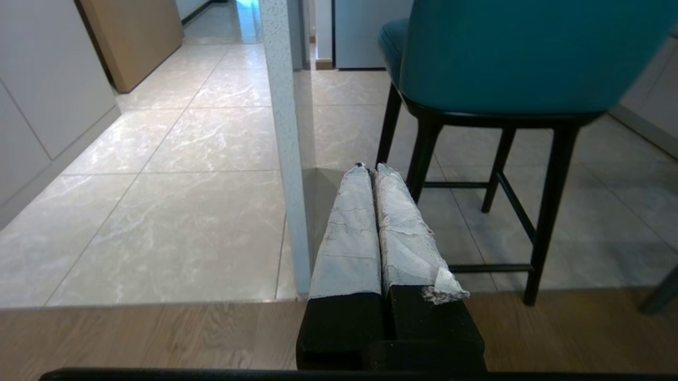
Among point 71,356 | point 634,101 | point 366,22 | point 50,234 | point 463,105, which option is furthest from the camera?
point 366,22

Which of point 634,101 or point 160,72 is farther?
point 160,72

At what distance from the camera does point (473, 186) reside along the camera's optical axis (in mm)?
1084

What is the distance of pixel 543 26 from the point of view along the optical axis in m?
0.44

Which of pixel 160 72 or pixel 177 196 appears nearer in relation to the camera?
pixel 177 196

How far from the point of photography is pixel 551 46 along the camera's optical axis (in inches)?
18.19

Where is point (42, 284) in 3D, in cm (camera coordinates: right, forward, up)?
(-83.1, 94.9, -24.9)

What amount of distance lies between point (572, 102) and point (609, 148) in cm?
128.3

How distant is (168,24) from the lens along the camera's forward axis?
97.58 inches

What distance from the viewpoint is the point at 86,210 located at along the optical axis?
1.18 m

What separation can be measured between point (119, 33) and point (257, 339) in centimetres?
194.1

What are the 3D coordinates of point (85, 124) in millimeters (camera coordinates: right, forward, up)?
(-1117, 1489, 313)

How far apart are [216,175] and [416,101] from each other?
0.98m

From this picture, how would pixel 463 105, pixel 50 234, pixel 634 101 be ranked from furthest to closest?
pixel 634 101 → pixel 50 234 → pixel 463 105

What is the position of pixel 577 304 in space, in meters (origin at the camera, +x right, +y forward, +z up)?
(0.633, 0.906, -0.290)

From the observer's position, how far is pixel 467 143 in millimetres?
1545

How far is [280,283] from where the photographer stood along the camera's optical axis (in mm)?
948

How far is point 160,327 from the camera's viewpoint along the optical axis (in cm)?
84.8

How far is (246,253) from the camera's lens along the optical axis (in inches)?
40.65

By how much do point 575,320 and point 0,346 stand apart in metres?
1.42

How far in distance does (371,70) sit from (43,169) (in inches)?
70.65

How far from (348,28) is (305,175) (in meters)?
1.67

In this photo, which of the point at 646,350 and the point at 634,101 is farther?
the point at 634,101
